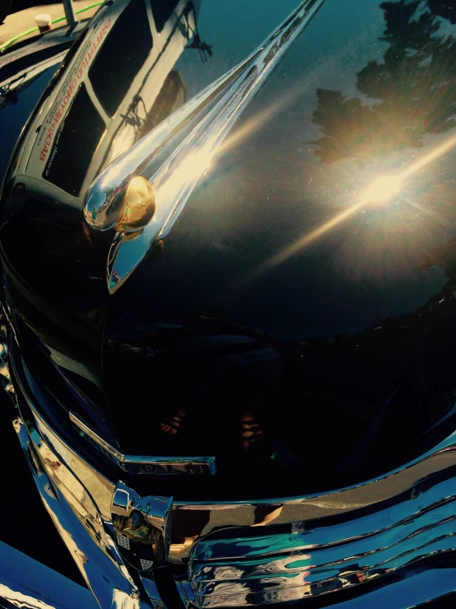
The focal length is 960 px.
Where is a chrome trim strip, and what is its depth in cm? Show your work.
Position in the image: (146, 461)
Edges: (71, 420), (214, 473)
Apparent size = √((214 - 71)² + (473 - 420)²) = 153 px
Actual size ≈ 18.0 cm
Depth = focal length × actual size / apparent size = 960 × 18.0 / 153 = 112.9 cm
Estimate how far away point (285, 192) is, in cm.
114.4
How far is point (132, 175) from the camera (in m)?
1.13
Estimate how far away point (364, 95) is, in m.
1.24
